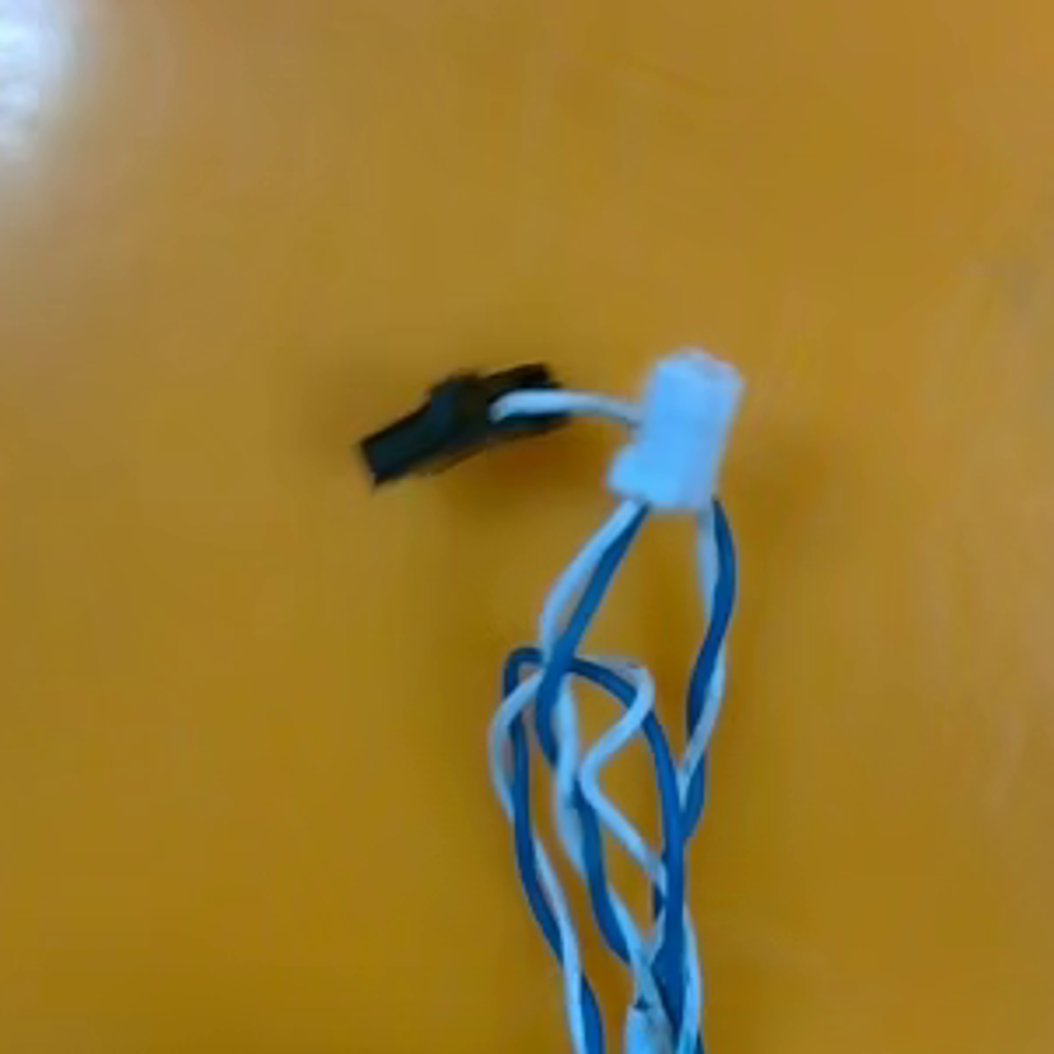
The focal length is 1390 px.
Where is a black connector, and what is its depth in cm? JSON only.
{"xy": [460, 418], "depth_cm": 9.6}
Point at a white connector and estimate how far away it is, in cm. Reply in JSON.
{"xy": [681, 432], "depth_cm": 9.6}
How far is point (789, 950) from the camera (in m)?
0.107
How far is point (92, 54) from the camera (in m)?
0.093
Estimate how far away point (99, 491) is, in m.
0.099
